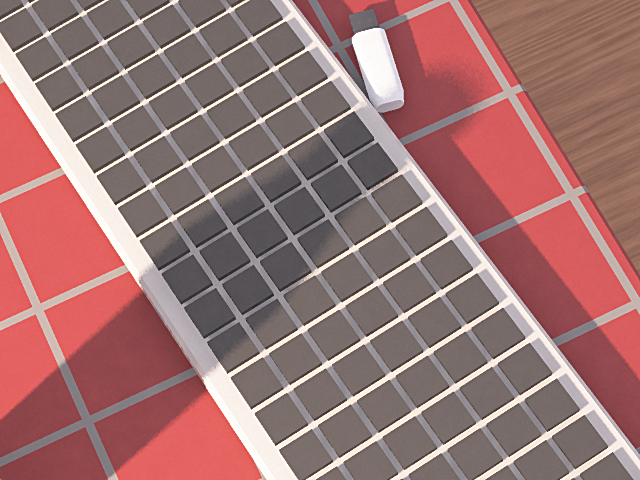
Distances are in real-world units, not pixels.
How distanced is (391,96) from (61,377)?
192 millimetres

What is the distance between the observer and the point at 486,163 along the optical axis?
790 millimetres

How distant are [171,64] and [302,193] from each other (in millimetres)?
92

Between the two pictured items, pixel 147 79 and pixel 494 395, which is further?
pixel 147 79

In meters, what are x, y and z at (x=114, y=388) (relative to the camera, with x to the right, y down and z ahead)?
(-0.088, 0.063, 0.759)

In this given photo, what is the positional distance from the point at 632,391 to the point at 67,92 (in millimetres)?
283

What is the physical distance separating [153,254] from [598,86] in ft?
2.871

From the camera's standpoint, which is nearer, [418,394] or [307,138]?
[418,394]

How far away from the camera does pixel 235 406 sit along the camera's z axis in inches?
28.99

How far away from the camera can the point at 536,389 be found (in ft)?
2.394

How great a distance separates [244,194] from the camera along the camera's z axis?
774 mm

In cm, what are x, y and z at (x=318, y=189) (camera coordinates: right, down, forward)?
(-0.1, -2.2, 77.2)

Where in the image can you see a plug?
(376, 62)

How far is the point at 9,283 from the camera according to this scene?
783mm

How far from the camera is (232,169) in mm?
780

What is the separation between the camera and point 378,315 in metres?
0.745

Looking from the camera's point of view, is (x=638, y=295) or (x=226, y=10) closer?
(x=638, y=295)

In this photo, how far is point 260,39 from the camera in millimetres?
806
